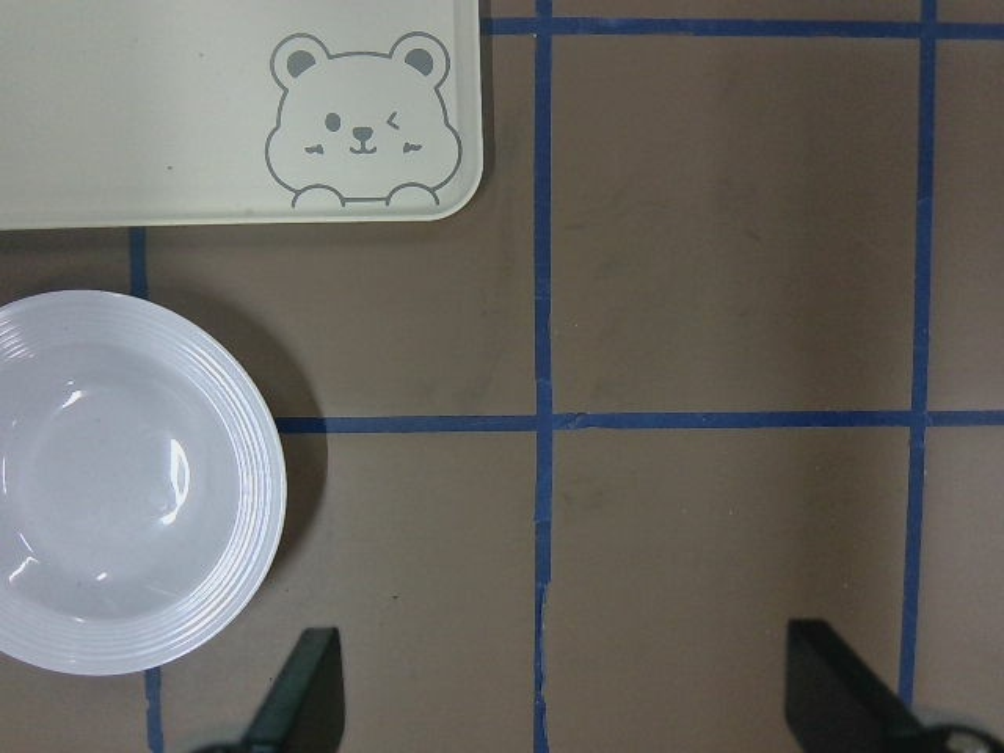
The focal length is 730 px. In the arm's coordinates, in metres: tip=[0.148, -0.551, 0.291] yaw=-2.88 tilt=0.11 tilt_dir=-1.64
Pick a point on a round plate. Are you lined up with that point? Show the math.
Round plate: at (145, 471)
Where the gripper would land: (509, 464)
Gap right in the picture ≈ -0.225 m
Gap up in the picture ≈ 0.003 m
Picture right, in the arm's axes = (cos(yaw), sin(yaw)) = (cos(-2.88), sin(-2.88)) = (-0.966, -0.259)
Picture up, in the arm's axes = (-sin(yaw), cos(yaw)) = (0.259, -0.966)
Move = gap right × picture right + gap up × picture up = -0.225 × (-0.966, -0.259) + 0.003 × (0.259, -0.966) = (0.218, 0.055) m
Goal = tip + move = (0.148, -0.551) + (0.218, 0.055) = (0.366, -0.496) m
Distance to move = √(0.218² + 0.055²) = 0.225 m
Lined up (within 0.02 m)? 0.225 ≥ 0.02, so no
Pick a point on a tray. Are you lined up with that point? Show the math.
Tray: at (182, 110)
Where the gripper would land: (509, 464)
Gap right in the picture ≈ -0.190 m
Gap up in the picture ≈ 0.220 m
Picture right, in the arm's axes = (cos(yaw), sin(yaw)) = (cos(-2.88), sin(-2.88)) = (-0.966, -0.259)
Picture up, in the arm's axes = (-sin(yaw), cos(yaw)) = (0.259, -0.966)
Move = gap right × picture right + gap up × picture up = -0.190 × (-0.966, -0.259) + 0.220 × (0.259, -0.966) = (0.241, -0.163) m
Goal = tip + move = (0.148, -0.551) + (0.241, -0.163) = (0.389, -0.714) m
Distance to move = √(0.241² + (-0.163)²) = 0.291 m
Lined up (within 0.02 m)? 0.291 ≥ 0.02, so no
